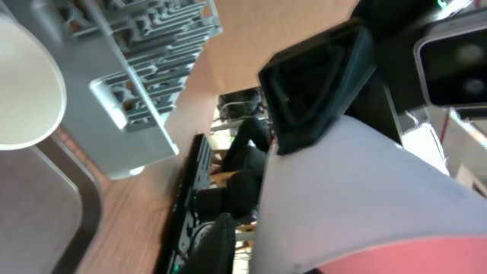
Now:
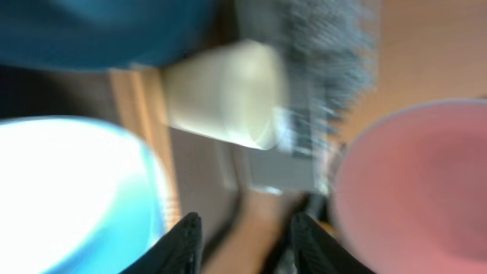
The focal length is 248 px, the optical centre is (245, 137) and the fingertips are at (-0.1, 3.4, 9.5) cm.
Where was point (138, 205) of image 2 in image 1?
out of view
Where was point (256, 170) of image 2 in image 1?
[96, 156]
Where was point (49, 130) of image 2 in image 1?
out of view
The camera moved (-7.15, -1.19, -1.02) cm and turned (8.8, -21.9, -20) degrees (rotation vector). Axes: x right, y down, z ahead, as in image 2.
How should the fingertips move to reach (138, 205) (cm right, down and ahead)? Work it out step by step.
In image 1: out of view, so can't triangulate
Estimated depth ≈ 16.1 cm
Right of the camera = (x - centre x) * depth / focal length = (138 - 245) * 16.1 / 248 = -6.9 cm
Down from the camera = (y - centre y) * depth / focal length = (205 - 137) * 16.1 / 248 = 4.4 cm
From the fingertips = (right, down, depth) - fingertips = (-6.9, 4.4, 16.1) - (-0.1, 3.4, 9.5) = (-6.8, 1.0, 6.6) cm
Is that point where the fingertips would close? no
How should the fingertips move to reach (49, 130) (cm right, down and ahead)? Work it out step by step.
In image 1: out of view, so can't triangulate
Estimated depth ≈ 11.5 cm
Right of the camera = (x - centre x) * depth / focal length = (49 - 245) * 11.5 / 248 = -9.1 cm
Down from the camera = (y - centre y) * depth / focal length = (130 - 137) * 11.5 / 248 = -0.3 cm
From the fingertips = (right, down, depth) - fingertips = (-9.1, -0.3, 11.5) - (-0.1, 3.4, 9.5) = (-9.0, -3.7, 2.0) cm
Is that point where the fingertips would close? no
